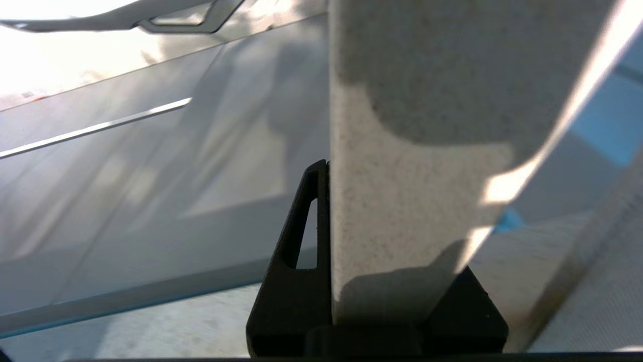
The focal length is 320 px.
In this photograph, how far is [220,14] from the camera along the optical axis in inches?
23.55

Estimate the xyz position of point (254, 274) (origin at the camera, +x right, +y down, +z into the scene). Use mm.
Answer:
(-42, 57, 201)

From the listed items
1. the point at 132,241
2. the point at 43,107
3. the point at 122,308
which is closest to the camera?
the point at 122,308

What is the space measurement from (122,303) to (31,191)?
0.913ft

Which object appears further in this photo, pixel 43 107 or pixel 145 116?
pixel 43 107

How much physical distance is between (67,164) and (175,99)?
174 mm

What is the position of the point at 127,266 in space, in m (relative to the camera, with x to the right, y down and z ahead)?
(-0.143, 0.061, 0.235)

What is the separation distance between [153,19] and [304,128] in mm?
456

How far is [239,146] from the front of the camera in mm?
336

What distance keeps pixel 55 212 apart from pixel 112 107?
305mm

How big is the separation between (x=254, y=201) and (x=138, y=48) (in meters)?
0.714

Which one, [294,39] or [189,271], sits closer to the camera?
[189,271]

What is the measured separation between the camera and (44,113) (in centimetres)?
64.8

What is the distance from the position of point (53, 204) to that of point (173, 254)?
0.207 m

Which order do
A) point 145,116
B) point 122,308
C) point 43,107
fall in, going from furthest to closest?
1. point 43,107
2. point 145,116
3. point 122,308

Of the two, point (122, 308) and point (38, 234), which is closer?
point (122, 308)

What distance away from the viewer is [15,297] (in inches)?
9.38

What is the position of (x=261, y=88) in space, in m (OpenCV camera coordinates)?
(-0.086, -0.131, 0.452)

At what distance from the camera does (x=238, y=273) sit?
204 mm

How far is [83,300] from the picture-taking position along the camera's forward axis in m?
0.218

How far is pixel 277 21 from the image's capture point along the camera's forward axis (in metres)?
0.767

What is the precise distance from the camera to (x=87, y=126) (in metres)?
0.515

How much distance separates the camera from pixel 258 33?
2.418ft
